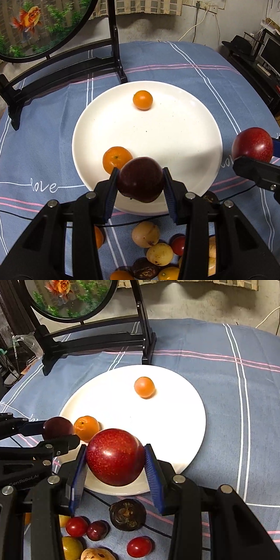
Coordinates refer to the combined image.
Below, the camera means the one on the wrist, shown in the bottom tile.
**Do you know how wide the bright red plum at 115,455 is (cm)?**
4

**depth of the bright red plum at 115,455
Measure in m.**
0.10

